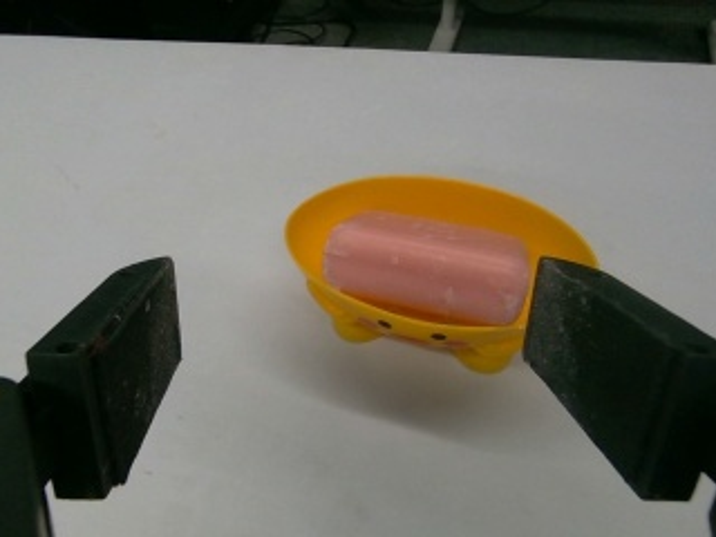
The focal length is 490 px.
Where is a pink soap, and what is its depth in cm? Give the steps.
Position in the image: (426, 267)
Endpoints: (416, 314), (435, 219)
Size in the image = √((435 - 416)² + (314 - 219)²) = 97 px
Actual size ≈ 3.8 cm
Distance from the camera = focal length · actual size / size in the image = 490 · 3.8 / 97 = 19.2 cm
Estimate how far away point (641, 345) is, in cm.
7.2
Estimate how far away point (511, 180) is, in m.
0.288
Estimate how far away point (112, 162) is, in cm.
35.1
